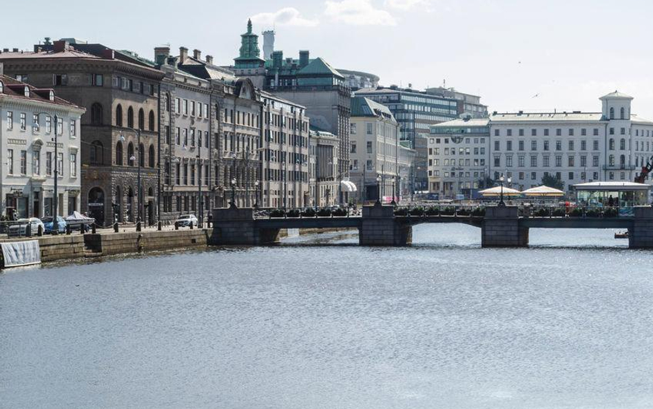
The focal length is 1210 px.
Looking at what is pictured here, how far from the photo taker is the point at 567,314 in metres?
66.6

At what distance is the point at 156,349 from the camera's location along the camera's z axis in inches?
2127

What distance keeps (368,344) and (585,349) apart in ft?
32.0

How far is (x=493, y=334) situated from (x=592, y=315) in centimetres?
960

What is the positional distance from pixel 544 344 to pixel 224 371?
51.5 ft

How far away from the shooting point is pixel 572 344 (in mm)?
55812

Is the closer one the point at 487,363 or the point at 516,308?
the point at 487,363

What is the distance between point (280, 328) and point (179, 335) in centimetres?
531

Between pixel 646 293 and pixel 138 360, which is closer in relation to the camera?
pixel 138 360

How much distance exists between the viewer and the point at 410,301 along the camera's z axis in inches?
2859

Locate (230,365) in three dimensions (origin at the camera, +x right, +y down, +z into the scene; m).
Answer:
(-3.99, 6.67, 50.41)

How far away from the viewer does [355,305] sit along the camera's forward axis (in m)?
70.3

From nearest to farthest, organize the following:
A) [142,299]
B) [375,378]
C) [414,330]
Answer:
1. [375,378]
2. [414,330]
3. [142,299]

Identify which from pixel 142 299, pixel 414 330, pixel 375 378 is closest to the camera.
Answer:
pixel 375 378

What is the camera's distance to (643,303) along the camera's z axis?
7100 cm

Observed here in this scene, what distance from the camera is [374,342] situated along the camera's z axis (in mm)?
56188

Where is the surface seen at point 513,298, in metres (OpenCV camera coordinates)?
(11.42, 5.76, 74.06)

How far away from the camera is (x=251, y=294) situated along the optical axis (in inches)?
2965

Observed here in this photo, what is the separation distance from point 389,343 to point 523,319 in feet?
37.4

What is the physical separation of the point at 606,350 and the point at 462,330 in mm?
8414

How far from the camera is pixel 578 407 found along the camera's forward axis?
42062mm

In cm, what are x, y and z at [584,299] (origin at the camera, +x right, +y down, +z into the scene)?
(1566, 577, 7362)

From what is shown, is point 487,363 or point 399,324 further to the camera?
point 399,324
